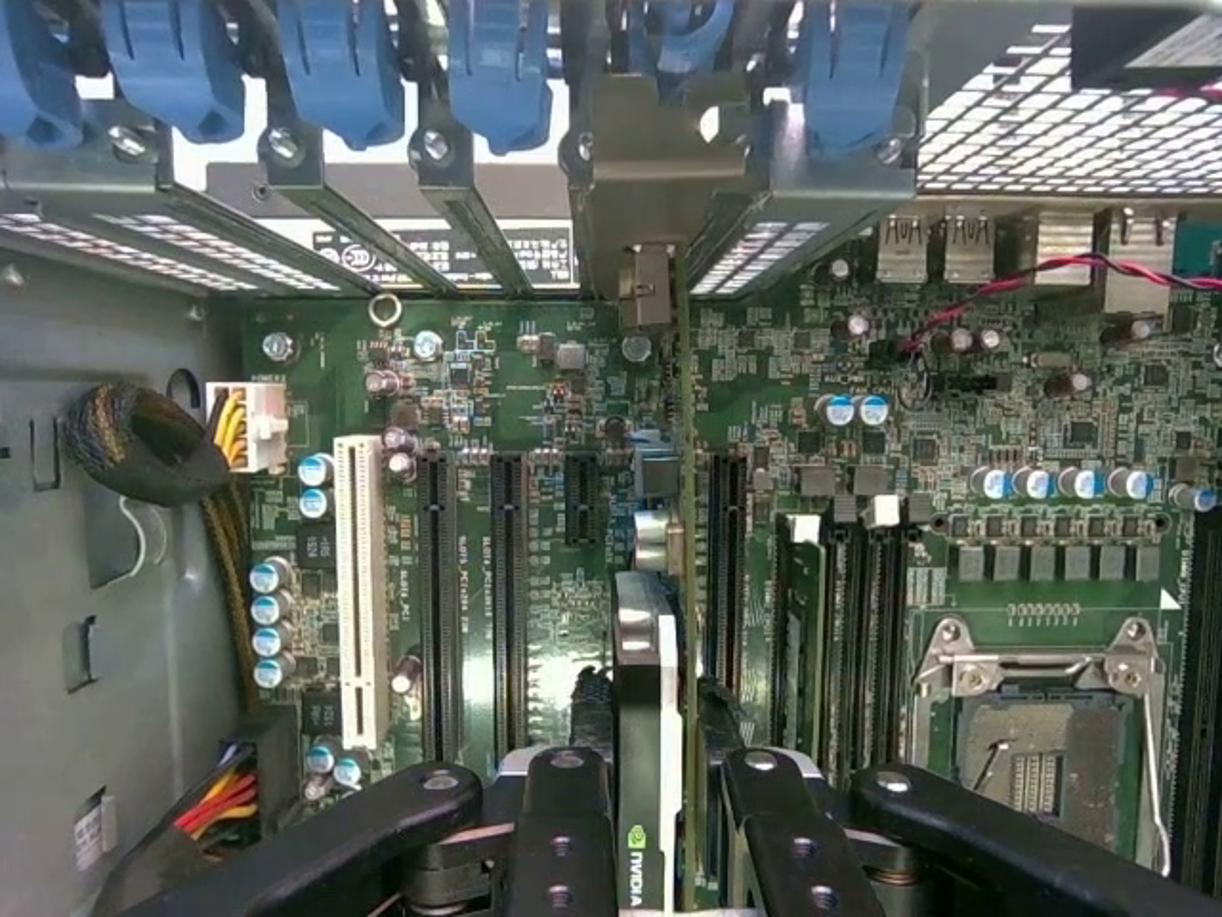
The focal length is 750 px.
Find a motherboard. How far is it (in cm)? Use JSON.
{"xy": [940, 535], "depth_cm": 21.7}
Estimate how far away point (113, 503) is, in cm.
16.4
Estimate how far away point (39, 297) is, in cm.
14.3
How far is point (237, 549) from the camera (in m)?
0.21
